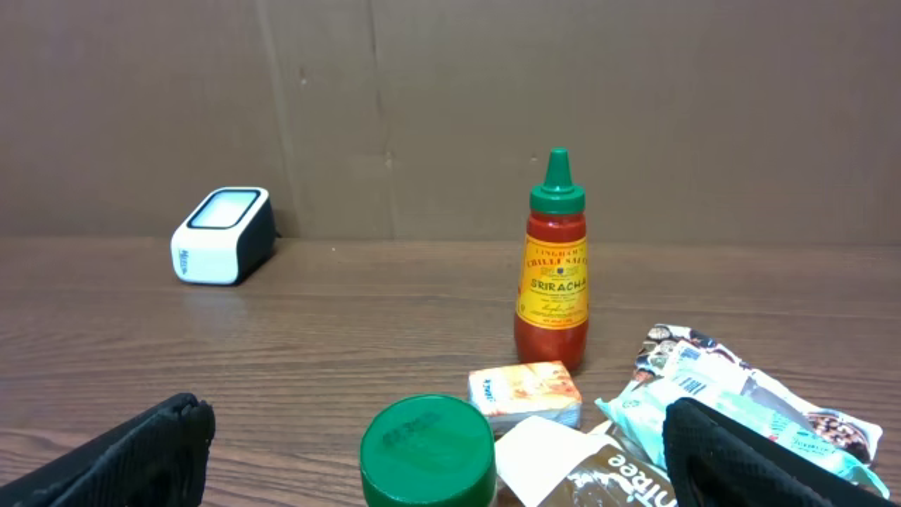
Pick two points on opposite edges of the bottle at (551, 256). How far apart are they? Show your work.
True size ≈ 4.7 cm
Opposite edges: (524, 253), (585, 261)
Size in the image = √((585 − 524)² + (261 − 253)²) = 62 px
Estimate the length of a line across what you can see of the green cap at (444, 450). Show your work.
True size ≈ 6.2 cm
Opposite edges: (361, 450), (493, 450)
Size in the image = 493 − 361 = 132 px
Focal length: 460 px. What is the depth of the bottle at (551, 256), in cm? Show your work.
Depth = focal length × true size / size in the image = 460 × 4.7 / 62 = 34.9 cm
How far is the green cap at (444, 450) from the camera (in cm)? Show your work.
Depth = focal length × true size / size in the image = 460 × 6.2 / 132 = 21.6 cm
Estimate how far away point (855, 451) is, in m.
0.272
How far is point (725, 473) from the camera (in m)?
0.075
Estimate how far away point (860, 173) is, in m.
0.525
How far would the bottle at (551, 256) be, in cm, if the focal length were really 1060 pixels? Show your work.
Depth = focal length × true size / size in the image = 1060 × 4.7 / 62 = 80.4 cm
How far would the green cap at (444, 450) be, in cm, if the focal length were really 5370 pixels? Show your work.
Depth = focal length × true size / size in the image = 5370 × 6.2 / 132 = 252.2 cm
